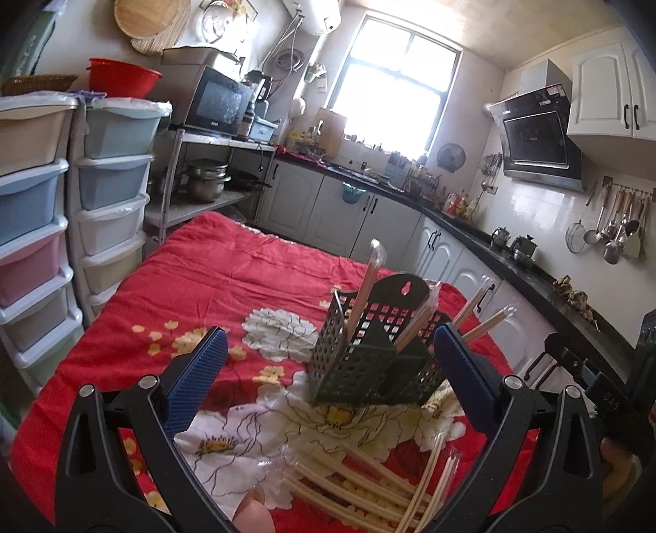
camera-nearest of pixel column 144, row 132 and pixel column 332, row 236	pixel column 144, row 132
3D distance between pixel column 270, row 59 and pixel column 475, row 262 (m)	2.12
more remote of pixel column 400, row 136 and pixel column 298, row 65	pixel column 400, row 136
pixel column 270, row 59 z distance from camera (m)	1.57
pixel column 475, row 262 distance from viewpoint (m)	0.99
